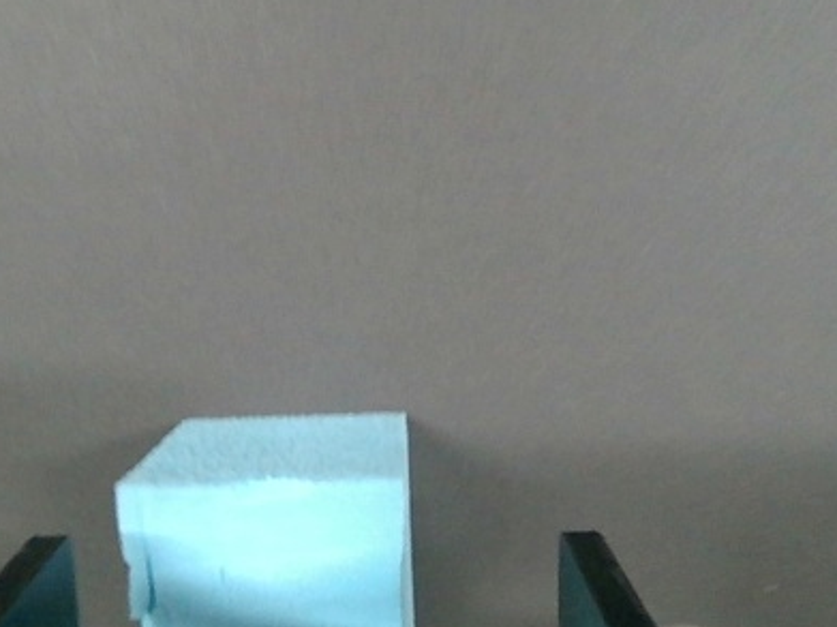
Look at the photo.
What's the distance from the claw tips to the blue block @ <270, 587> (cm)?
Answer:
1.0 centimetres.
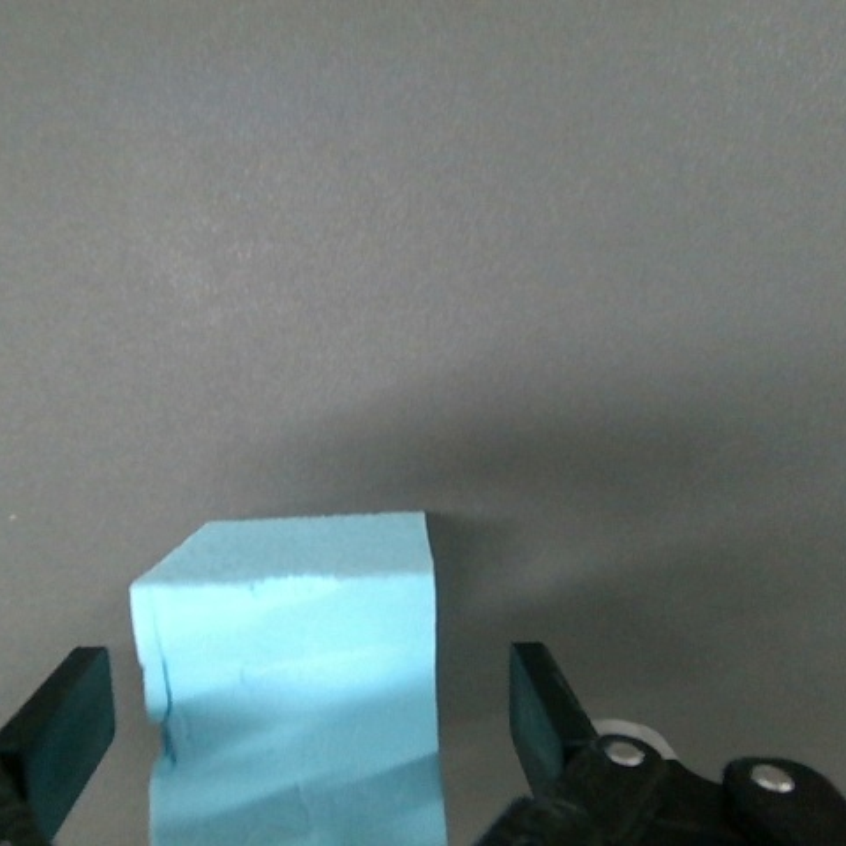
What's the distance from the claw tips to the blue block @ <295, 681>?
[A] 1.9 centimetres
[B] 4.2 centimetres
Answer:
B
